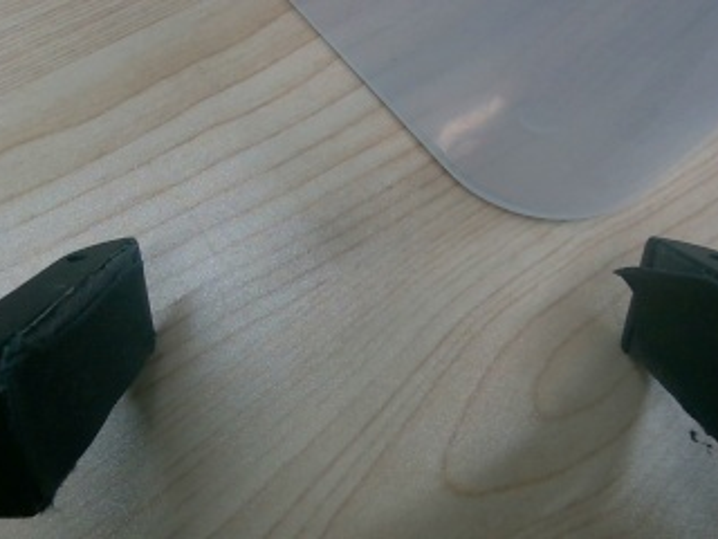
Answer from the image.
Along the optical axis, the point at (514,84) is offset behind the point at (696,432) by 3.0 cm.
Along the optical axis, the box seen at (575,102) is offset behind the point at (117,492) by 3.5 cm.
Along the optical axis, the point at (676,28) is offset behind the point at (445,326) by 3.2 cm.
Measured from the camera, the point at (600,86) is 12.4 cm away.
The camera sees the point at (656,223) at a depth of 11.0 cm.
